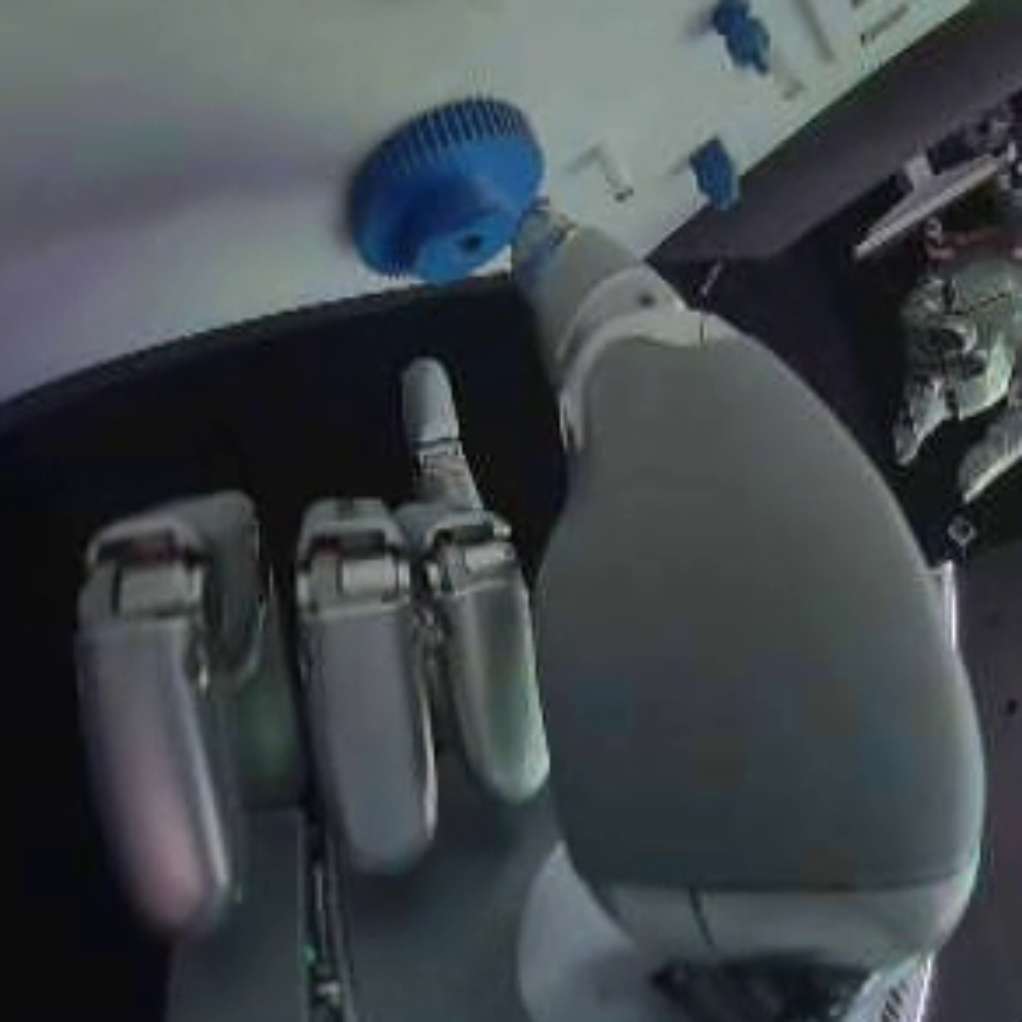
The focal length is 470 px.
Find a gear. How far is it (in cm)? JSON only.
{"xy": [453, 187], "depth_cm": 11.5}
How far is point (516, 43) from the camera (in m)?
0.099
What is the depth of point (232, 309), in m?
0.125
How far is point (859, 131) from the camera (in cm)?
28.2
